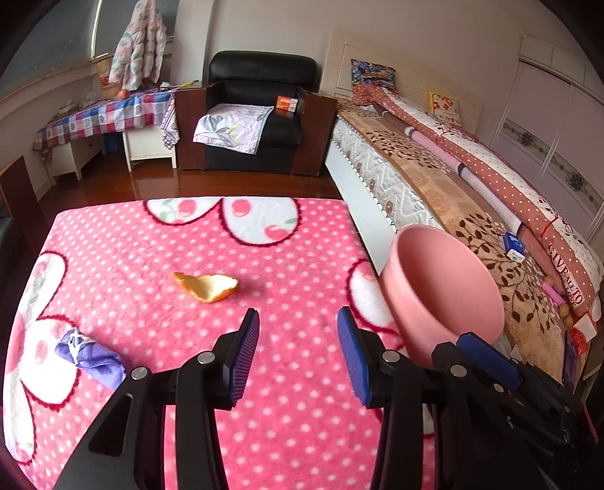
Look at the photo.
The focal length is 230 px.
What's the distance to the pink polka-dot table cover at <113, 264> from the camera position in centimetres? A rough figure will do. 23 cm
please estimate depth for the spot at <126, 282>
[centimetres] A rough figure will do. 22 cm
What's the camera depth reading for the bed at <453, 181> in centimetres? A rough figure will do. 62 cm
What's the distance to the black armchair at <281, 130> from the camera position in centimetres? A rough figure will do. 118 cm
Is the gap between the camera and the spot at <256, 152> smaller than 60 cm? no
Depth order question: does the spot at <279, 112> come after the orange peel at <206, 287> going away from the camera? yes
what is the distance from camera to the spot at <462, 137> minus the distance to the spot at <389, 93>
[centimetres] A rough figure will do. -46 cm
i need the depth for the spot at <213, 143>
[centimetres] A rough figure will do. 113 cm
